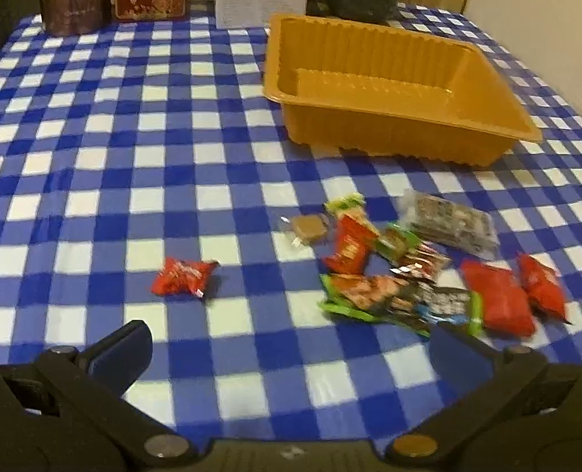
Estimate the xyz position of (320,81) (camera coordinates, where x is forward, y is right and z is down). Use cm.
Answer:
(48.3, 3.5, -18.5)

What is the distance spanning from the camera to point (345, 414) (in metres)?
0.24

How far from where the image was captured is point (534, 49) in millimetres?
604

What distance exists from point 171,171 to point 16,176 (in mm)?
150

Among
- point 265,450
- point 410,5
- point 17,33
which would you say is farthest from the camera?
point 410,5

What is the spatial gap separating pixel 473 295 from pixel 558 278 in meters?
0.12

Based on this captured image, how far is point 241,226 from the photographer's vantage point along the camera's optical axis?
326mm

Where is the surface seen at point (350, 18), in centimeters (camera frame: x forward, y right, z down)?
(61.9, 9.8, -35.3)

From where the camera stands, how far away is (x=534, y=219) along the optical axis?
1.213 ft

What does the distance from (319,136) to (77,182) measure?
222 mm

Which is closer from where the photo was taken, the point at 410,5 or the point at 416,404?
the point at 416,404

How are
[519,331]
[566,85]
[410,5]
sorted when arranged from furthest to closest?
1. [410,5]
2. [566,85]
3. [519,331]

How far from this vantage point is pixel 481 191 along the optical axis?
15.17 inches

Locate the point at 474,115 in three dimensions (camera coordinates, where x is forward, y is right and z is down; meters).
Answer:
(0.458, 0.219, -0.143)

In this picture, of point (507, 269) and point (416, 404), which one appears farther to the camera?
point (507, 269)

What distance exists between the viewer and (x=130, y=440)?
6.1cm

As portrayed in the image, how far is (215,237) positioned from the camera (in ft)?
1.04

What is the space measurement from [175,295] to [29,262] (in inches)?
4.66

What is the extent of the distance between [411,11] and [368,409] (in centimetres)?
73.2

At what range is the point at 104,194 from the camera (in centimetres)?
32.5

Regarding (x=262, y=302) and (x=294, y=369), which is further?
(x=262, y=302)

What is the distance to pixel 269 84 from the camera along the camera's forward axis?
0.34 meters

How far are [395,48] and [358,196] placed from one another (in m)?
0.26
